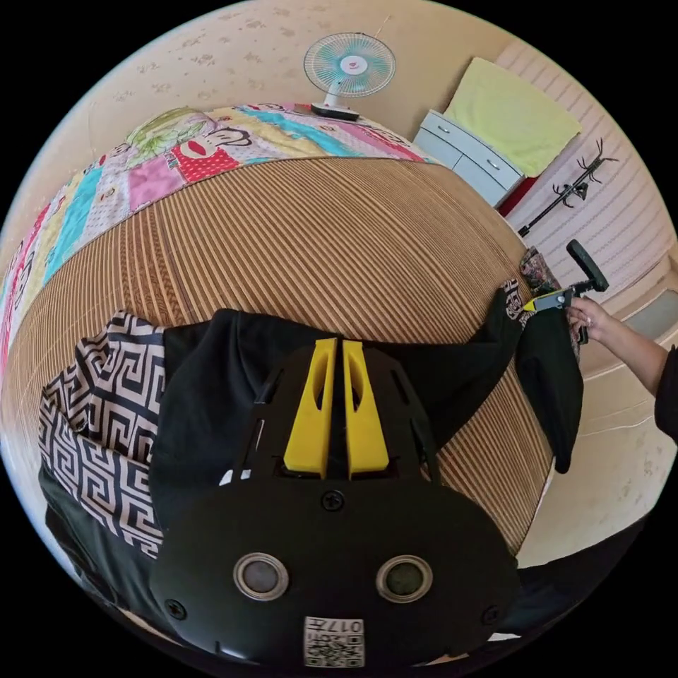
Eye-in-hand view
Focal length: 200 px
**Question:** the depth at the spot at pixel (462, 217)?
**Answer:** 368 mm.

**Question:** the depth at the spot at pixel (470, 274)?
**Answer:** 286 mm.

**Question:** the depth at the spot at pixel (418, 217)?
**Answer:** 298 mm.

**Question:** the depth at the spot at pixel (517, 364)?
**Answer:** 246 mm.

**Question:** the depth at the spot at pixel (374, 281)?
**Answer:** 215 mm.

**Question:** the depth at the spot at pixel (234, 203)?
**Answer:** 205 mm.

